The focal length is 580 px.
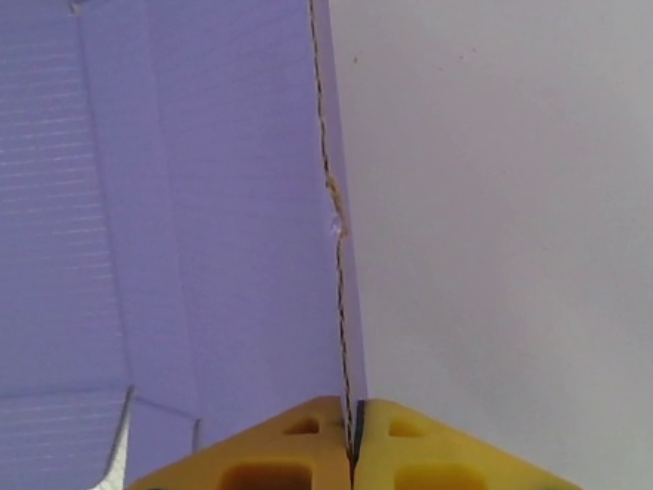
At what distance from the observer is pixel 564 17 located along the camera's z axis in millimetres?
243

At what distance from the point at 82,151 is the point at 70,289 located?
2.15 inches

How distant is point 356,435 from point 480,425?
0.525ft

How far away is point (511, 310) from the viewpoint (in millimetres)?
228

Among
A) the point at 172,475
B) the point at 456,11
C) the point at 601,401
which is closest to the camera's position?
the point at 172,475

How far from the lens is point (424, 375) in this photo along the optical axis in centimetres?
22.6

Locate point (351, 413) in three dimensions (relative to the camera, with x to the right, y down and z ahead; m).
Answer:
(0.004, 0.025, 0.086)

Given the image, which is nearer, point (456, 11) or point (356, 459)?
point (356, 459)

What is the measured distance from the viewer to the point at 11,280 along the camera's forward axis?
0.761 feet

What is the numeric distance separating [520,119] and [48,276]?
7.93 inches

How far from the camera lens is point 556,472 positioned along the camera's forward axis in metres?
0.218

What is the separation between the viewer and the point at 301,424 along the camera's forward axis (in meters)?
0.084

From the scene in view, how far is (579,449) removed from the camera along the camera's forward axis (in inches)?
8.62

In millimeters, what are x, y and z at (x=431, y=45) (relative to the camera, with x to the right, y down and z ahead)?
(46, -87, 245)

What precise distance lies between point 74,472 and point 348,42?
8.04 inches

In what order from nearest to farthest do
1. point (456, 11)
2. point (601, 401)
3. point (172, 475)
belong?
point (172, 475), point (601, 401), point (456, 11)

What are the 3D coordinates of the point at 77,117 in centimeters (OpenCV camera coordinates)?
(-10.0, -5.1, 23.5)

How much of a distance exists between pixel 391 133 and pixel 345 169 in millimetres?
25

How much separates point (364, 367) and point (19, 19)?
199mm

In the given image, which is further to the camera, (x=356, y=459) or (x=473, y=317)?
(x=473, y=317)

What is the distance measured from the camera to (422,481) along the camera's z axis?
0.073m

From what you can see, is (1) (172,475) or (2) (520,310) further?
(2) (520,310)

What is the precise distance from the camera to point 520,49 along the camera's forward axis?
242 millimetres
